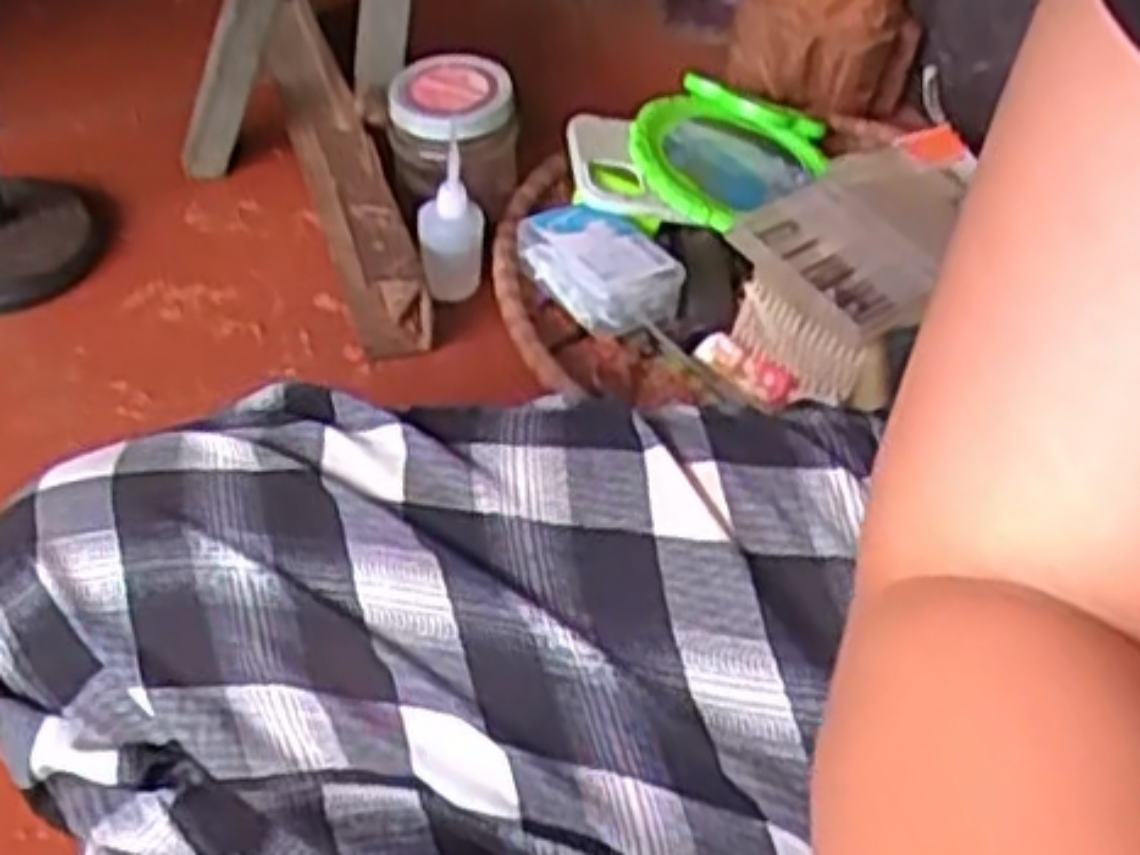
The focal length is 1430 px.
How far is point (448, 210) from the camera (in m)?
0.768
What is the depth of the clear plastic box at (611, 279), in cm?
77.4
